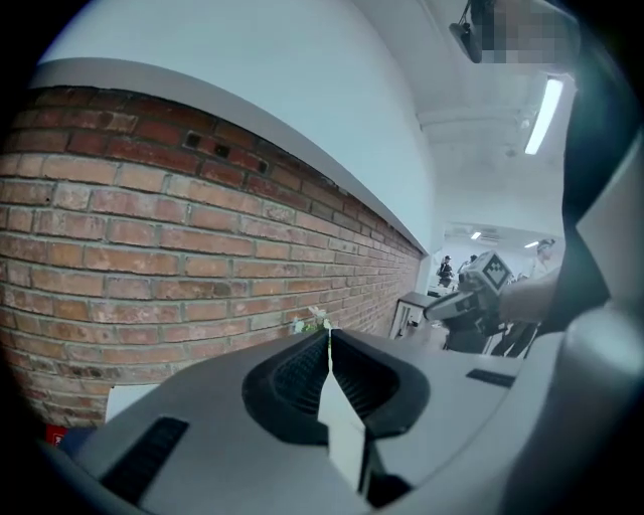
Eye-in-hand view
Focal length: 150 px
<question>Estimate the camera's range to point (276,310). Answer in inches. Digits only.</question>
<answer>19.2</answer>
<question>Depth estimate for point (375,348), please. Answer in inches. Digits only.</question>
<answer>2.9</answer>
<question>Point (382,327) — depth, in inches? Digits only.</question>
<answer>57.6</answer>
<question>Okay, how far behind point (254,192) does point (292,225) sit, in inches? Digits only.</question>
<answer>4.4</answer>
